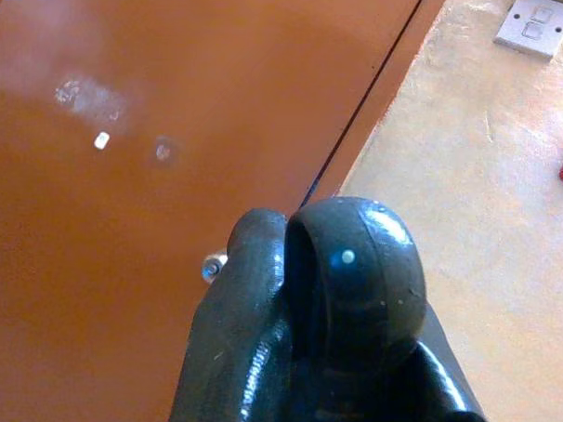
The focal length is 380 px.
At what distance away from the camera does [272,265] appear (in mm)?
67

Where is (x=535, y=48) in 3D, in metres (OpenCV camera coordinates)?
(0.376, -0.240, 0.556)

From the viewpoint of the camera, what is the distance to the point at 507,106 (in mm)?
550

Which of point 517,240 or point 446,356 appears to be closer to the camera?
point 446,356

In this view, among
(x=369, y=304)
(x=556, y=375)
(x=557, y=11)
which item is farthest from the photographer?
(x=557, y=11)

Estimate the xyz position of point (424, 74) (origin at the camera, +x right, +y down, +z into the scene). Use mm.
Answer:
(220, -210, 577)

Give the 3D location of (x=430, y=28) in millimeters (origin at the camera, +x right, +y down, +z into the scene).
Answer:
(230, -281, 574)

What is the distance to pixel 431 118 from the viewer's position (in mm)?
563

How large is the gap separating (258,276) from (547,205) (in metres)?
0.585

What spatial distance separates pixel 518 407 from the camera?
0.476 m

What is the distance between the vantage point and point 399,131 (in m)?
0.567

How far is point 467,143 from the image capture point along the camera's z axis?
0.548 m

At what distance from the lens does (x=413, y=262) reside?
0.062m

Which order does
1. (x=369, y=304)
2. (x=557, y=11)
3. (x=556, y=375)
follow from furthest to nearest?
(x=557, y=11) > (x=556, y=375) > (x=369, y=304)

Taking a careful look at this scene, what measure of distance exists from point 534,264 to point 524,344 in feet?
0.343

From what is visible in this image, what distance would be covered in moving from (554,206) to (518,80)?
0.192 m

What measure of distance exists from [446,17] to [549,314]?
0.458 metres

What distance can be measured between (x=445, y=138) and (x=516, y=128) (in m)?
0.098

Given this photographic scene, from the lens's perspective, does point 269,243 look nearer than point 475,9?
Yes

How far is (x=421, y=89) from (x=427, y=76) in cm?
2.4

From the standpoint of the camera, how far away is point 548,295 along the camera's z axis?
49.7cm

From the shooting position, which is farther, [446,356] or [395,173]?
[395,173]

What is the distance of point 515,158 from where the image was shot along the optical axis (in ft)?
1.757
